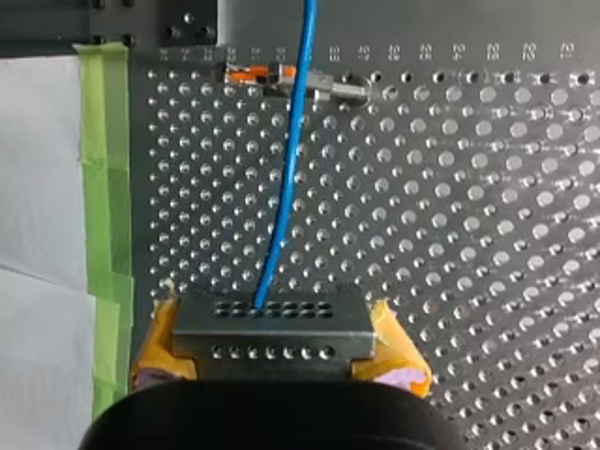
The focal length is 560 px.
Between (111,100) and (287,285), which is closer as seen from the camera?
(287,285)

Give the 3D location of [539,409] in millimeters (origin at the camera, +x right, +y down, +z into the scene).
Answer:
(156, 121, 379)

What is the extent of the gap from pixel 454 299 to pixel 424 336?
3.6cm

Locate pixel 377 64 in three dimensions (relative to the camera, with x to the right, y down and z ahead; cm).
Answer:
(5.1, -10.6, 38.0)

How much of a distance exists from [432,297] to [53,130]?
35.3 centimetres

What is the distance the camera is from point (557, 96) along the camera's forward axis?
0.346 m

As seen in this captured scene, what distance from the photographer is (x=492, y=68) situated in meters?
0.356

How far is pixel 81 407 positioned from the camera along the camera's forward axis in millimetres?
541

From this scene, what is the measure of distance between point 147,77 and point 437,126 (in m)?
0.230

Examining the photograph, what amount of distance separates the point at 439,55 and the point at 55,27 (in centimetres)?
32.5

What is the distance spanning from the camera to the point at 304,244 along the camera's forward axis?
1.381 ft

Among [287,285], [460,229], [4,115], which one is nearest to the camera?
[460,229]

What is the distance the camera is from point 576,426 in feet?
1.221

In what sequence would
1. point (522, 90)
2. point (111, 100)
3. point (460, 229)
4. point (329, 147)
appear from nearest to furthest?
point (522, 90) → point (460, 229) → point (329, 147) → point (111, 100)

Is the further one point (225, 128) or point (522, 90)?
point (225, 128)

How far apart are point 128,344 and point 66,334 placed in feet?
0.256

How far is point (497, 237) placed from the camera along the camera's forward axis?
0.370 meters

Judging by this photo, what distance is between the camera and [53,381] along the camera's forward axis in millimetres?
556

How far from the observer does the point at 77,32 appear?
18.58 inches

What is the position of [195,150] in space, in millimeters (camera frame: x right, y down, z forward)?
(-82, -58, 442)

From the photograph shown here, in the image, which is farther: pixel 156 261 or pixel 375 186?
pixel 156 261

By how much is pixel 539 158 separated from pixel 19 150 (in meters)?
0.438

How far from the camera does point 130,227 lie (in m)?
0.478
